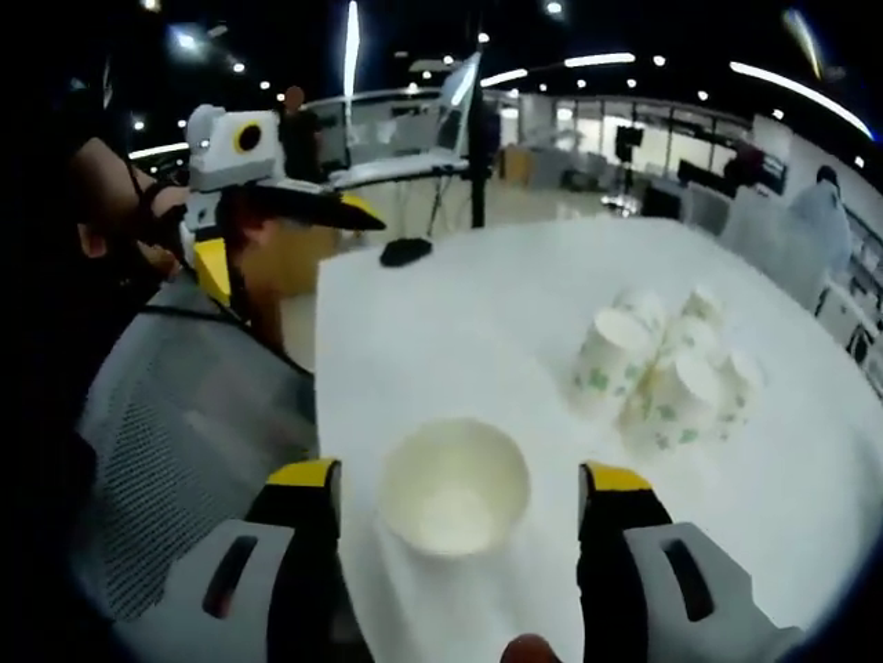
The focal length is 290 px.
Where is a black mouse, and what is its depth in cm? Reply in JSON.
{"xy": [403, 252], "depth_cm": 48.7}
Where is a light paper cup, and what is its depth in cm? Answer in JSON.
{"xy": [617, 348], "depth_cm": 18.8}
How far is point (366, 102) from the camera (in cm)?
391.1
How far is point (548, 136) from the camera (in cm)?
418.5
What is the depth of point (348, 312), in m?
0.373
